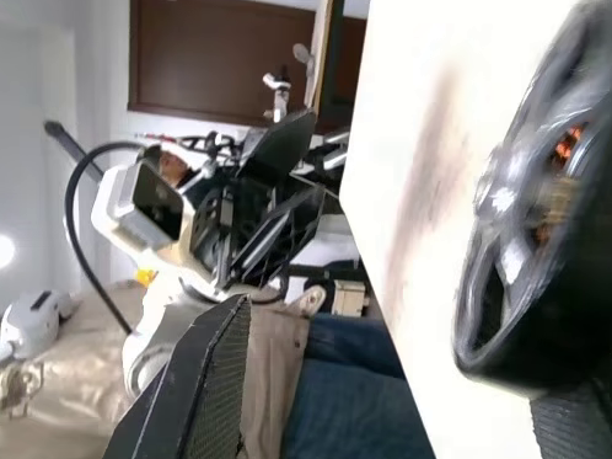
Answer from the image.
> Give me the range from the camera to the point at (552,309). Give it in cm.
Depth: 6.8 centimeters.
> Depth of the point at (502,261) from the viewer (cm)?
8.5 centimeters or so.
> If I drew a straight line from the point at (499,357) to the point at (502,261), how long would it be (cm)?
Around 1.9 centimeters.
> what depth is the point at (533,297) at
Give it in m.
Around 0.068 meters.
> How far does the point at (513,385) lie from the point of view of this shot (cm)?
It's roughly 7.6 centimeters from the lens.
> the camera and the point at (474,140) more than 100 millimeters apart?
Yes
